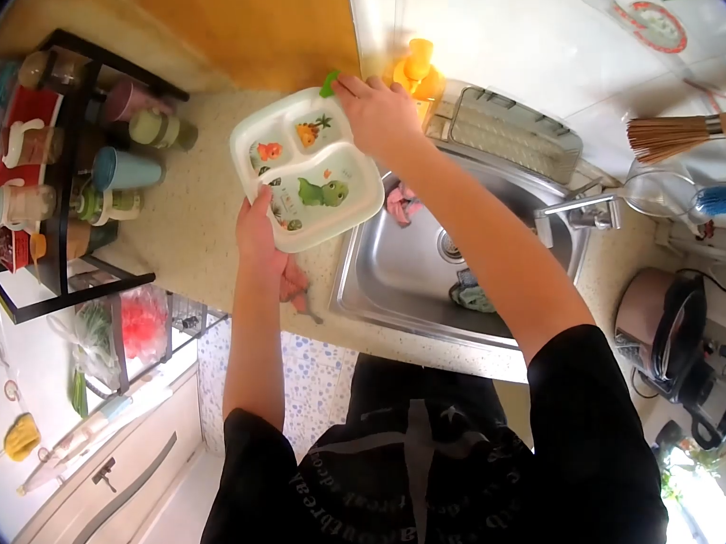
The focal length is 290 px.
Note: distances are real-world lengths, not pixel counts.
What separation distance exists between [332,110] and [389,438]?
0.469 m

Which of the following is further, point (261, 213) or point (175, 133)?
point (175, 133)

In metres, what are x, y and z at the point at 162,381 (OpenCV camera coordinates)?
(-0.964, 0.527, 1.089)

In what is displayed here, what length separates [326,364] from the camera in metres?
1.513

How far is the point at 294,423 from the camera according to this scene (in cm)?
156.5

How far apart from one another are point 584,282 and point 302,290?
0.669 metres

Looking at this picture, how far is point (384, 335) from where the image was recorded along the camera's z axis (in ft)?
2.070

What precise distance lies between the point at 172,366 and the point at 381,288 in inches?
47.40

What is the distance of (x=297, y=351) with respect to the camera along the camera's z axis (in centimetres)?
152.7

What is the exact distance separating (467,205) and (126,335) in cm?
101.6

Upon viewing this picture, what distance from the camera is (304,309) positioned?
632mm

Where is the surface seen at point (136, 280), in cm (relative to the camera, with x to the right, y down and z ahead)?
(-61.6, 2.4, 62.0)

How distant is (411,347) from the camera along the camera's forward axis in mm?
631

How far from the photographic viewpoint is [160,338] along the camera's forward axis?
0.812m

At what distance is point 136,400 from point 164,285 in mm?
702

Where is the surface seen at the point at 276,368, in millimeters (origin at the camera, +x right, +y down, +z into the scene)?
(-123, 138, 389)

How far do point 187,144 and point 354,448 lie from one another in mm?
737

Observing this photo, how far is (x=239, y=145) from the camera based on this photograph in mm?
383

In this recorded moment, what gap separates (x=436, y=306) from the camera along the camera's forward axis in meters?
0.786
